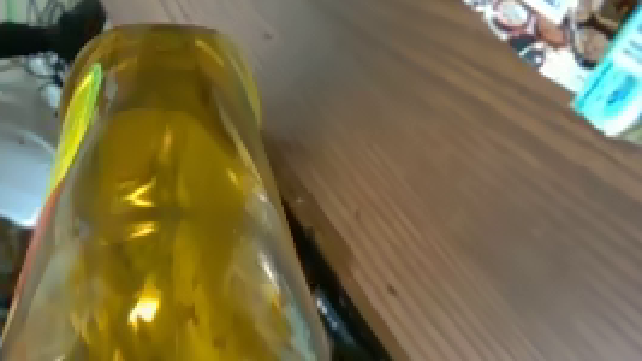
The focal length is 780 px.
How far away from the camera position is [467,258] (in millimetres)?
452

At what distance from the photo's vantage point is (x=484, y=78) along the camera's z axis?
0.451 m

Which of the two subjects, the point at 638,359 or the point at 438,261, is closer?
the point at 638,359

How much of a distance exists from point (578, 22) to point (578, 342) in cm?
15.1

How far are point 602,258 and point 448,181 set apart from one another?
0.317 ft

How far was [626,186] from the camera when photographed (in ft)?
1.277

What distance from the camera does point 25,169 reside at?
0.439 metres

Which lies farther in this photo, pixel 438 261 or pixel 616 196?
pixel 438 261

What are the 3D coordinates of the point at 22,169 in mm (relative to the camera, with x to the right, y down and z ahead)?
(-175, -6, 438)

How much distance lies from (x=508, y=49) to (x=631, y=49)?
106mm

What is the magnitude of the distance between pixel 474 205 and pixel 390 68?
0.107 meters

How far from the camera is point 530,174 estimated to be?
0.426 meters

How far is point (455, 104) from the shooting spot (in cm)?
46.3

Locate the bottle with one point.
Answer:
[157,268]

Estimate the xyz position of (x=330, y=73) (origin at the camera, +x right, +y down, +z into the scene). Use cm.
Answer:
(0.5, -7.4, 54.3)

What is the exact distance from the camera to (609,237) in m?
0.394

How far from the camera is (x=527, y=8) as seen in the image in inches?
16.04
